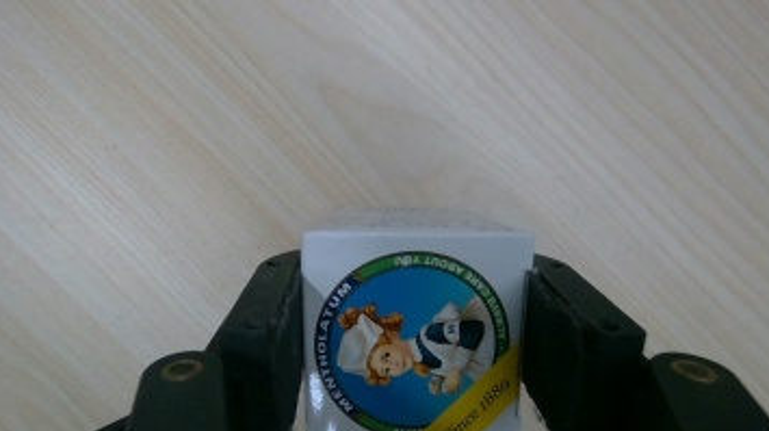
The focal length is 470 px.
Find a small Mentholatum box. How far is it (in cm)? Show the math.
Location: (416, 271)
Edge pixels: (306, 331), (520, 331)
Size in the image = 520 - 306 = 214 px
Real size: about 3.6 cm
Distance from the camera = focal length * real size / size in the image = 470 * 3.6 / 214 = 7.9 cm
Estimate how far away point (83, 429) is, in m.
0.188
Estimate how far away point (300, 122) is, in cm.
19.8
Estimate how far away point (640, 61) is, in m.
0.213
